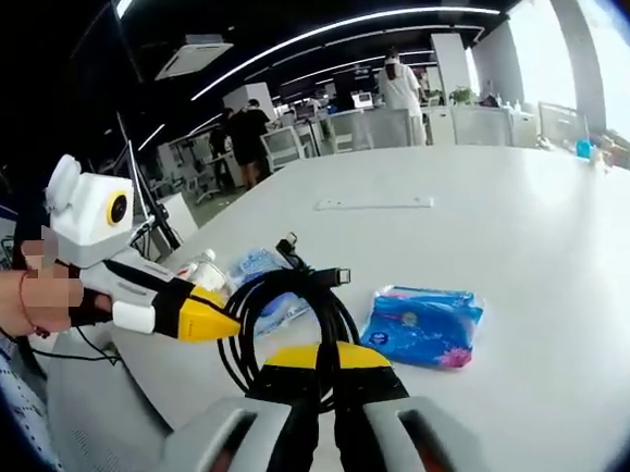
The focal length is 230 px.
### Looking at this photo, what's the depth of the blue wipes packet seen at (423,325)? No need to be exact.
23 centimeters

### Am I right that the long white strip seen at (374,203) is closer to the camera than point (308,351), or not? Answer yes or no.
no

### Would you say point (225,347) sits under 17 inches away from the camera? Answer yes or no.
yes

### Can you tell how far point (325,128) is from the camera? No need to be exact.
398 centimeters

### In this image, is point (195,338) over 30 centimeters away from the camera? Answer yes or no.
no

